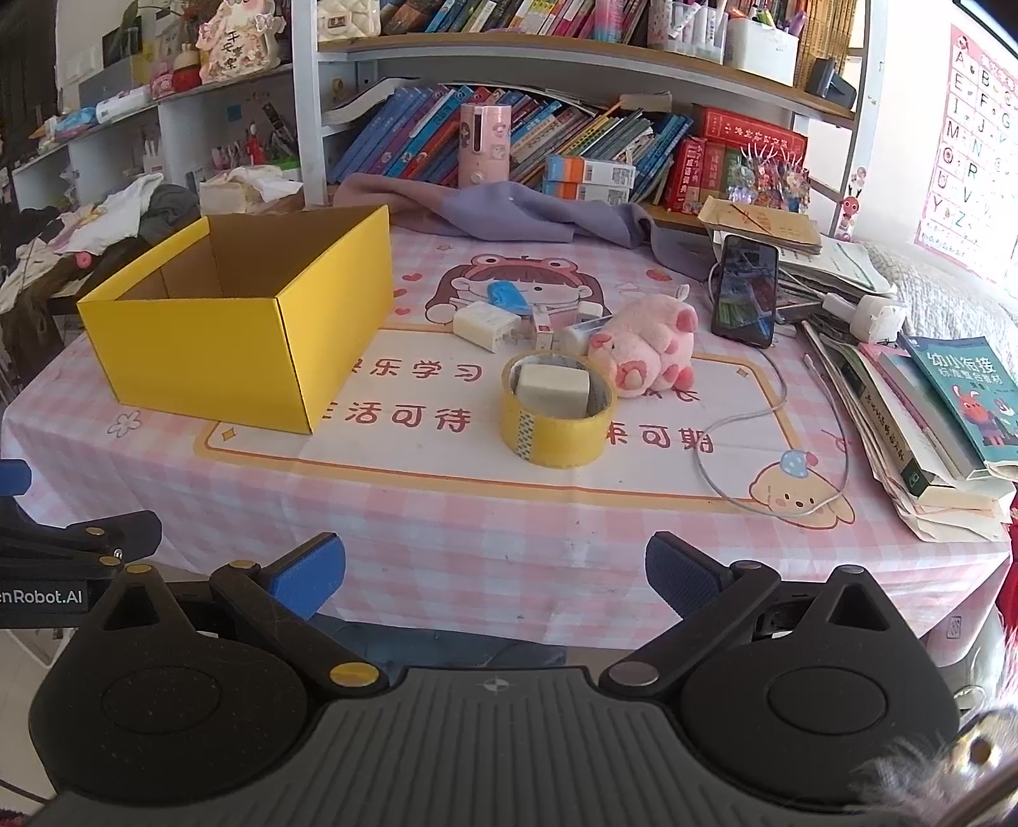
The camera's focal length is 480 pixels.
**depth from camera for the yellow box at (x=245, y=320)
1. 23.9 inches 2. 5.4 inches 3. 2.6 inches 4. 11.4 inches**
4. 11.4 inches

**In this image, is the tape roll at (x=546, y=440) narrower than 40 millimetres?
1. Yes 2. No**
2. No

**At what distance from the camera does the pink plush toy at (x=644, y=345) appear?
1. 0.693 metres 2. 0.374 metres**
2. 0.374 metres

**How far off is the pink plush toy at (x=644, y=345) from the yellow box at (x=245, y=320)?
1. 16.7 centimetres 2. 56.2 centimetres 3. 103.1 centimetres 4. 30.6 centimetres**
4. 30.6 centimetres

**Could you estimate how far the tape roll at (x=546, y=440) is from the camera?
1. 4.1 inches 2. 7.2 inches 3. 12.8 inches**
3. 12.8 inches

